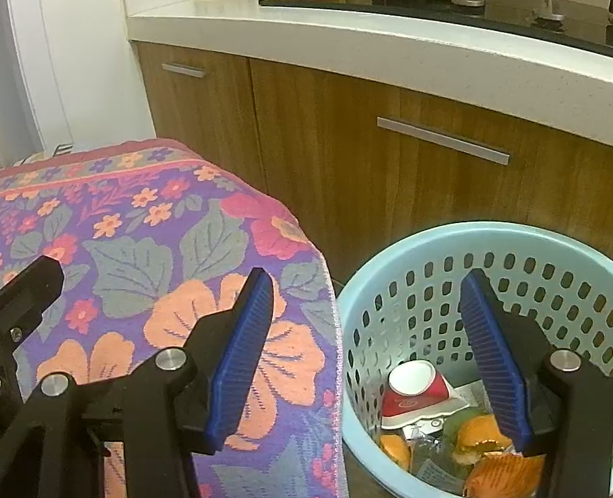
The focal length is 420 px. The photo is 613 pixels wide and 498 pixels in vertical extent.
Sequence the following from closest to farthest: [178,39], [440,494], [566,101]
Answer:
[440,494], [566,101], [178,39]

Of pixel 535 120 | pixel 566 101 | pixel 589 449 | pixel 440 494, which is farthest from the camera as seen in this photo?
pixel 535 120

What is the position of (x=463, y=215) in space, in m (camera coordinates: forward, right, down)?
(0.410, 0.162, -0.033)

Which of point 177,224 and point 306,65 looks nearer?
point 177,224

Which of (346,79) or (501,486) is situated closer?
(501,486)

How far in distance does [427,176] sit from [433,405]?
0.24m

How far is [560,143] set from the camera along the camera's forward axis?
0.950 feet

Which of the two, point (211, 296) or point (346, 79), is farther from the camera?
point (346, 79)

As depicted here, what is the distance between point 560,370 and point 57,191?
0.46m

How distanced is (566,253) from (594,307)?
0.06m

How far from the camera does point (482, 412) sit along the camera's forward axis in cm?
38.1

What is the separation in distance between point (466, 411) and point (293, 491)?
11.02 inches

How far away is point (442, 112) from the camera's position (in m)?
0.36

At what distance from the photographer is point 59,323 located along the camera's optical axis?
0.827 feet

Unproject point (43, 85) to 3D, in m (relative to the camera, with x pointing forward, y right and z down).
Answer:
(0.640, -0.524, -0.281)

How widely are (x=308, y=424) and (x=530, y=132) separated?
28.5cm

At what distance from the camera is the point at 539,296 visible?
36.8 centimetres

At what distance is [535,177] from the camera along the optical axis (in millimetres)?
325

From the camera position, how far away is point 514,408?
69 mm

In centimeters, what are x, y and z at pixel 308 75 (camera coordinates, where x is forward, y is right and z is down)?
(45.4, -0.1, -20.0)

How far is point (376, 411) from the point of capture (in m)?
0.41

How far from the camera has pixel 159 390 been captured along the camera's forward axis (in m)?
0.07

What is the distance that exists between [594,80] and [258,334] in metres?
0.28
